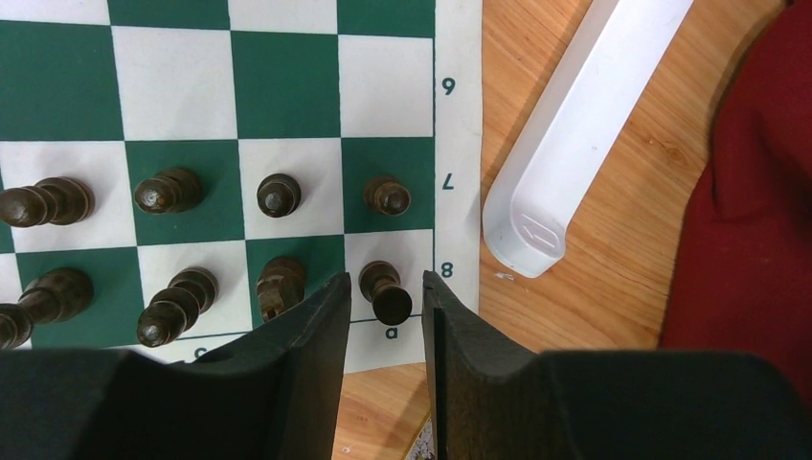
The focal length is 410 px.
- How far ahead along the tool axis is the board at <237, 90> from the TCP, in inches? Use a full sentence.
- Only counting the approach direction, the board at <237, 90> is forward of the fingertip plane by 1.9 in.
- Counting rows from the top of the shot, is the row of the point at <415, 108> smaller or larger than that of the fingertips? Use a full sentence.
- The row number is smaller for the point at <415, 108>.
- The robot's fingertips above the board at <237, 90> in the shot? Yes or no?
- No.
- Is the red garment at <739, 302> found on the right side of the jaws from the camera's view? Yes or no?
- Yes
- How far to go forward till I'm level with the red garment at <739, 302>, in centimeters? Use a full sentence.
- The axial distance from the jaws to the red garment at <739, 302> is 1.0 cm.
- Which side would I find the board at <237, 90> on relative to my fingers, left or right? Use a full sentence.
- In the photo, the board at <237, 90> is found to the left of the gripper.
